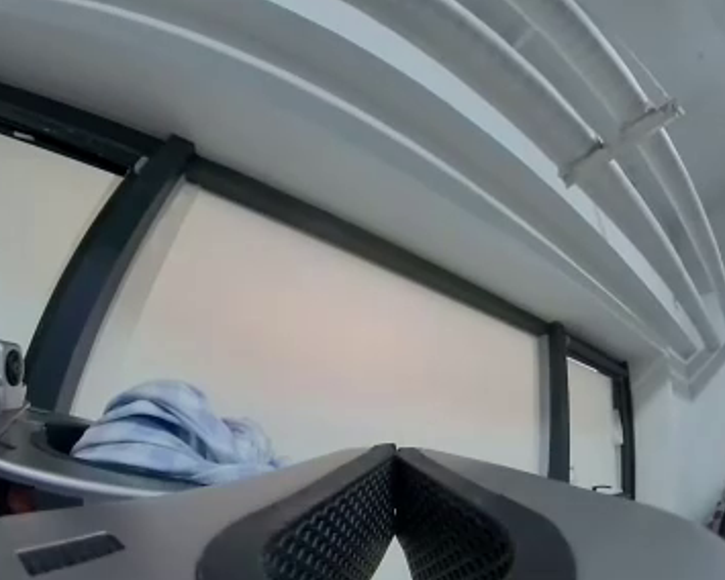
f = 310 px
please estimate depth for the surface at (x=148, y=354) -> The surface at (x=148, y=354) sits about 0.667 m away.
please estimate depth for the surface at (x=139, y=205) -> The surface at (x=139, y=205) sits about 0.665 m away.
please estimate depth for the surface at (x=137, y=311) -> The surface at (x=137, y=311) sits about 0.686 m away.
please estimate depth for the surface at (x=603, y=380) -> The surface at (x=603, y=380) sits about 1.546 m away.
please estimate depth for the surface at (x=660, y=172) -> The surface at (x=660, y=172) sits about 0.706 m away.
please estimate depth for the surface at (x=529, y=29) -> The surface at (x=529, y=29) sits about 0.628 m away.
